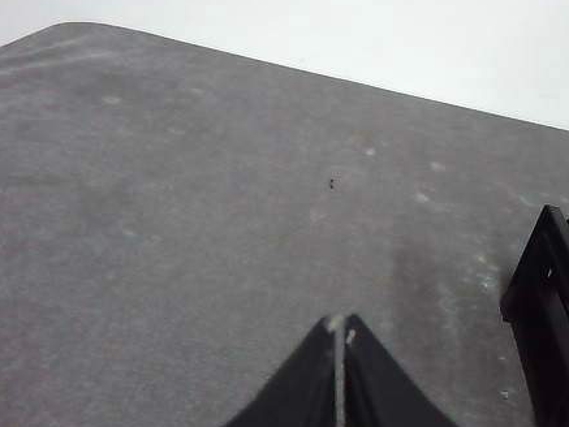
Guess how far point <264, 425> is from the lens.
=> ~8.3 centimetres
